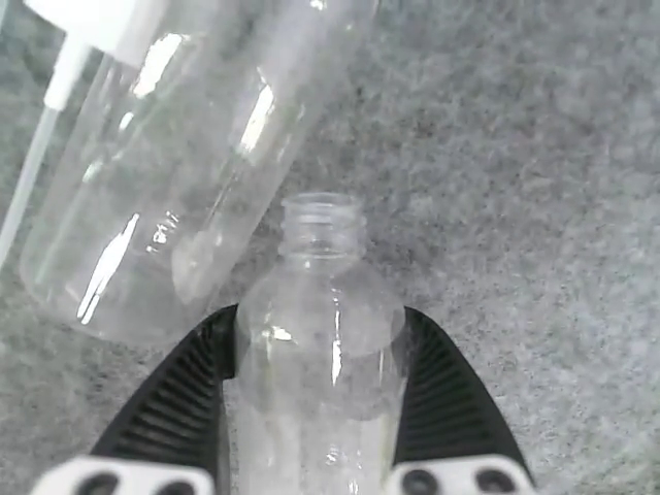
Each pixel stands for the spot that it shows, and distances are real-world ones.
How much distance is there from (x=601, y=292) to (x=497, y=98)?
0.07m

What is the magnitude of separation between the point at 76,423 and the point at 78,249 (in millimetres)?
62

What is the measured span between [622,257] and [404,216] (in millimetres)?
71

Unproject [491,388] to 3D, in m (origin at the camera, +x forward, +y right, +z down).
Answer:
(0.160, 0.052, 0.048)

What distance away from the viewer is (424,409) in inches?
3.71

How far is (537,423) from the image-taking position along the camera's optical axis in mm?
167

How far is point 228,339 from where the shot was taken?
118 millimetres

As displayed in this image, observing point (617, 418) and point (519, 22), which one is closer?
point (519, 22)

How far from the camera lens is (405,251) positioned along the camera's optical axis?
0.465ft

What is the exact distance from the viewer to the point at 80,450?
15.9 cm

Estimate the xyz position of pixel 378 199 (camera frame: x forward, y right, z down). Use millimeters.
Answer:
(136, 12, -14)

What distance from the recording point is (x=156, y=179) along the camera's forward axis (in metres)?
0.13

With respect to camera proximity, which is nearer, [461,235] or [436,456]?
[436,456]

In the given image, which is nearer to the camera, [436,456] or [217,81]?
[436,456]

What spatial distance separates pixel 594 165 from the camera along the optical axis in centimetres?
13.6

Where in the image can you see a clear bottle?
(320,371)

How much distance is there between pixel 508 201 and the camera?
138 mm

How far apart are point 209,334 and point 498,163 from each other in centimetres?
9.2
